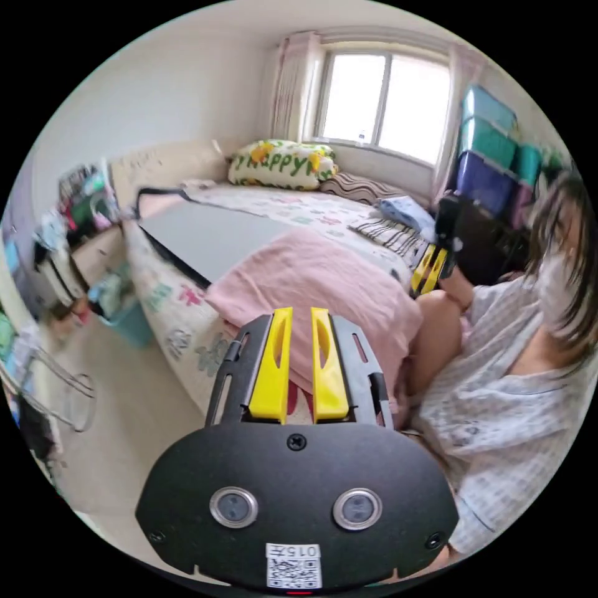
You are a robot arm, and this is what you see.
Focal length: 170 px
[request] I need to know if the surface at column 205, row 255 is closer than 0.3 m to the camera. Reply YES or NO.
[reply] NO
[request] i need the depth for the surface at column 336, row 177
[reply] around 1.41 m
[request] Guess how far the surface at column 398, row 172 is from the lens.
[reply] around 1.25 m
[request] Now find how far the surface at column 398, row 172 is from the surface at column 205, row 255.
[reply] around 1.86 m
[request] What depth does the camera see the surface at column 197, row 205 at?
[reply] around 0.99 m
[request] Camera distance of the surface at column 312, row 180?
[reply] around 1.35 m
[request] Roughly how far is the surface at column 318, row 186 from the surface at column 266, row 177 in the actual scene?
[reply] around 0.52 m
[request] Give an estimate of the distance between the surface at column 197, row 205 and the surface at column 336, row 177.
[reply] around 1.26 m
